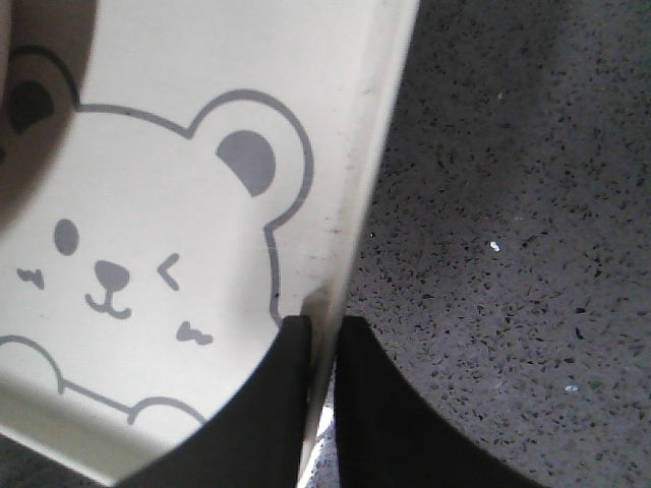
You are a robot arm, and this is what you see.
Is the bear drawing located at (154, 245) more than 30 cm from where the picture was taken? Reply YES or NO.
NO
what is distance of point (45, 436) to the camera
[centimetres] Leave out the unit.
14.6
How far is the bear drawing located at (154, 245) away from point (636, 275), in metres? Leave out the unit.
0.178
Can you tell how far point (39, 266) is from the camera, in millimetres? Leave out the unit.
146
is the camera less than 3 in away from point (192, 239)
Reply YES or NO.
NO
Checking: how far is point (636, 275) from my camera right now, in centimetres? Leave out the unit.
19.8
